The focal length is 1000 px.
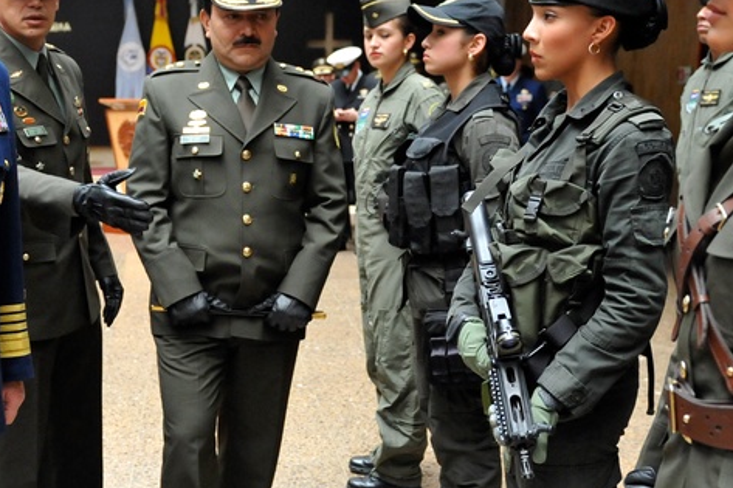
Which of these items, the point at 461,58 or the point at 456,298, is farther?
the point at 461,58

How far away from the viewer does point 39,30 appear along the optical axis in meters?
2.74

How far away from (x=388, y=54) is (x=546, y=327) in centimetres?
192

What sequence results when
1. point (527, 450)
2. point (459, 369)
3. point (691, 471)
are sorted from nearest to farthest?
point (691, 471) < point (527, 450) < point (459, 369)

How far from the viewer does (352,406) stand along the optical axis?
4638 millimetres

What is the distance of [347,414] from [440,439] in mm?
1683

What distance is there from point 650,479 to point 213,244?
1.32 meters

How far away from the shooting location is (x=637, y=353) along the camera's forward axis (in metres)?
2.02

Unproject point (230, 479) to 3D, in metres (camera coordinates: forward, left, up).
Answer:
(2.77, 0.39, -0.67)

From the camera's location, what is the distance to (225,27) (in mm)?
2663

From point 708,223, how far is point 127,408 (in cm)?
350

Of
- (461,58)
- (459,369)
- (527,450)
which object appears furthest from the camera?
(461,58)

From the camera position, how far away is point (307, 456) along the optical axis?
3963 mm

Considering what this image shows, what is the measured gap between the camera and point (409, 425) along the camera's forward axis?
3507 mm

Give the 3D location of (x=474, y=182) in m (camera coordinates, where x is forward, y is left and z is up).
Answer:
(2.86, -0.30, 0.17)

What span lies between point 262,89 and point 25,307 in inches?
34.4

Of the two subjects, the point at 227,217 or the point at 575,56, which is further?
the point at 227,217

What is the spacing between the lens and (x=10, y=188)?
216cm

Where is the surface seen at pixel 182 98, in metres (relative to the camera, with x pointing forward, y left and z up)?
(2.66, 0.49, 0.39)

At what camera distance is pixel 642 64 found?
9.55 metres

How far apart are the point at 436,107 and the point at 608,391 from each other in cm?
162

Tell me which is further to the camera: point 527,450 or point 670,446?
point 527,450

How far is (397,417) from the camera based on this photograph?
3.53m
